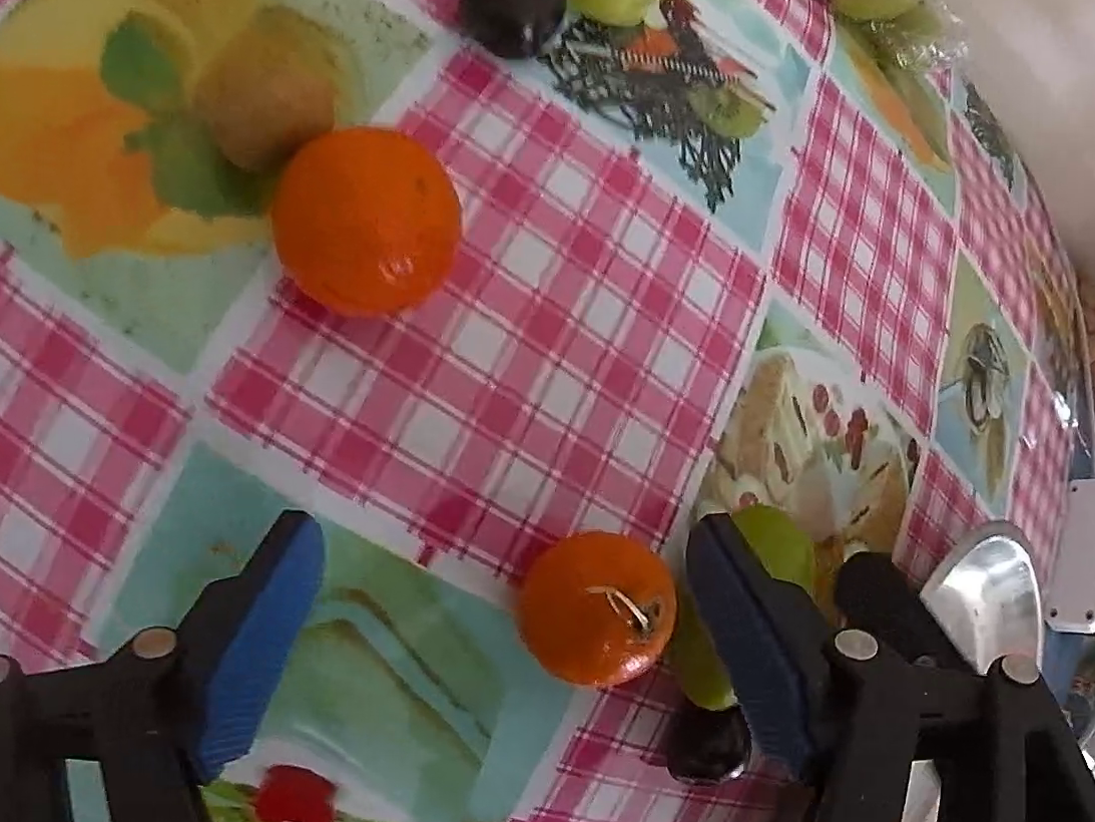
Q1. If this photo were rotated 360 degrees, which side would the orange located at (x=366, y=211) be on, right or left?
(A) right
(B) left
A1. B

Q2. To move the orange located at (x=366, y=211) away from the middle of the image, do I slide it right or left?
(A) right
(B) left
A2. B

